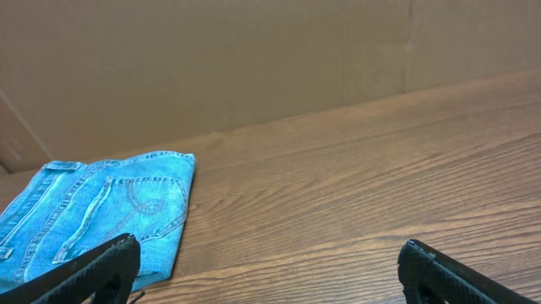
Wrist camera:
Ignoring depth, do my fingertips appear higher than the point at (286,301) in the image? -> Yes.
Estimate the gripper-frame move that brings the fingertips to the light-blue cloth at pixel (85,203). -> Shift 9.9 inches left, 5.9 inches down and 9.0 inches forward.
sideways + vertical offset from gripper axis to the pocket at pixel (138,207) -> In the gripper's own frame, pointing the fingers straight at the pocket at pixel (138,207) calls for a shift of 6.8 inches left and 5.9 inches down.
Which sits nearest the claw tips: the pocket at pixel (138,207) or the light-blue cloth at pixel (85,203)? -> My pick is the pocket.
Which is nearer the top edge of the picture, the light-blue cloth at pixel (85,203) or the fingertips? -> The light-blue cloth at pixel (85,203) is nearer the top of the picture than the fingertips.
